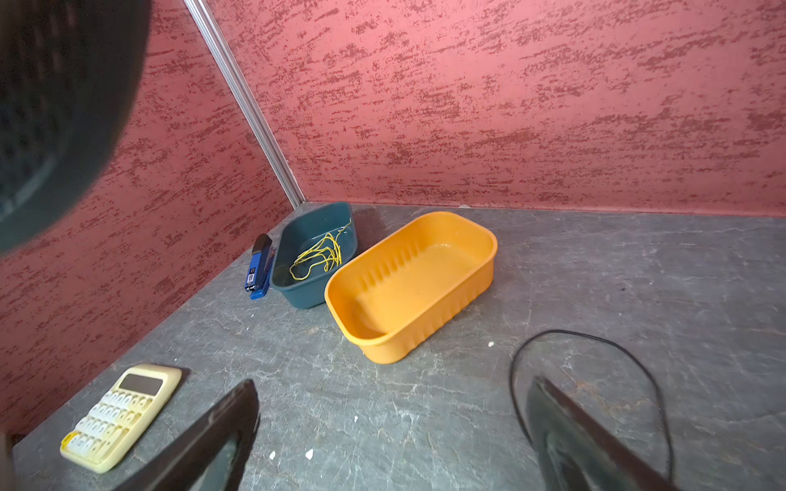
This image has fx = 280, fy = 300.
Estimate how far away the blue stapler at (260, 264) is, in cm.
61.5
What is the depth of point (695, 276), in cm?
32.8
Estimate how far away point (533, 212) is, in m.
0.51
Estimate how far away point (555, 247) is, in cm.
42.7
